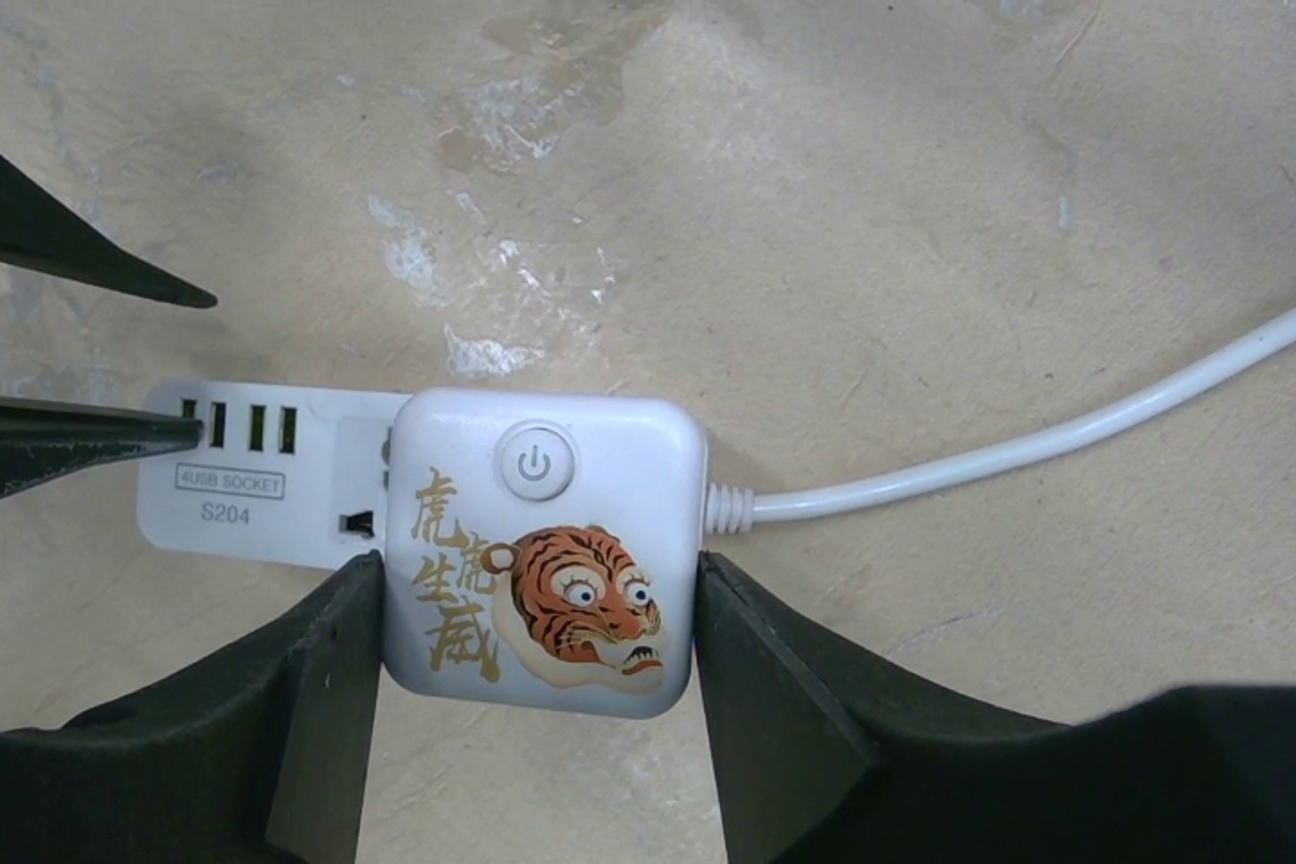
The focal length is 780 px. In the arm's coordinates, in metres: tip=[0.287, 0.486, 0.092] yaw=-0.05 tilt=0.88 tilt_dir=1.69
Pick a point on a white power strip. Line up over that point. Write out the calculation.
White power strip: at (270, 495)
Where the gripper would land: (542, 581)
Error right in the image ≈ -0.086 m
Error up in the image ≈ 0.015 m
Image right, in the arm's axes = (cos(yaw), sin(yaw)) = (cos(-0.05), sin(-0.05)) = (0.999, -0.050)
Image up, in the arm's axes = (-sin(yaw), cos(yaw)) = (0.050, 0.999)
Move = error right × image right + error up × image up = -0.086 × (0.999, -0.050) + 0.015 × (0.050, 0.999) = (-0.085, 0.019) m
New position = tip + move = (0.287, 0.486) + (-0.085, 0.019) = (0.202, 0.505) m
Distance to move = √((-0.085)² + 0.019²) = 0.087 m
Lined up already (within 0.02 m)? 0.087 ≥ 0.02, so no
